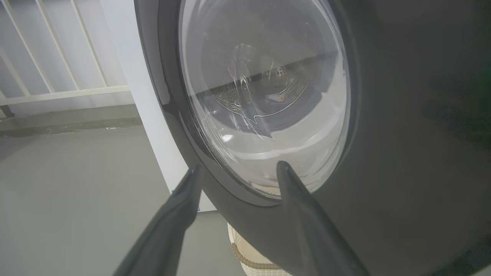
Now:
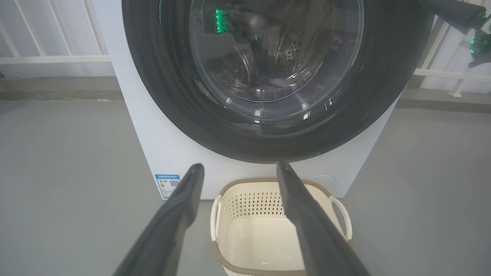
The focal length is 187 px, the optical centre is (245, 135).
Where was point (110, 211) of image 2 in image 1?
[131, 230]
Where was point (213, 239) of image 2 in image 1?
[232, 241]
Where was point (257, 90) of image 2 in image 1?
[256, 106]
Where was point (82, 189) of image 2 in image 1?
[102, 213]
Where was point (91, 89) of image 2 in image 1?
[99, 119]
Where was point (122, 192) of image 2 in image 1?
[141, 212]
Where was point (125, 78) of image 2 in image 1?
[143, 107]
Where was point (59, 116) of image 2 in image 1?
[70, 148]
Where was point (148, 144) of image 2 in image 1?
[164, 163]
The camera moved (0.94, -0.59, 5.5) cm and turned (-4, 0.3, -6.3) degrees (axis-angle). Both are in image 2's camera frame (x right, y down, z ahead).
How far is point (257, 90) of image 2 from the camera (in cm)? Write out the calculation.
Same point in image 1: (256, 106)
Lens distortion: small
With the camera's turn undone = (256, 106) rotated by (4, -0.3, 6.3) degrees = (259, 94)
Shift in y = 94 - 90 = 4 px, too small to triangulate
Depth by eye: about 39.7 cm
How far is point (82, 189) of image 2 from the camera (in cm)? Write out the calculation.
Same point in image 1: (102, 213)
Lens distortion: too large to triangulate
Depth by eye: about 60.4 cm
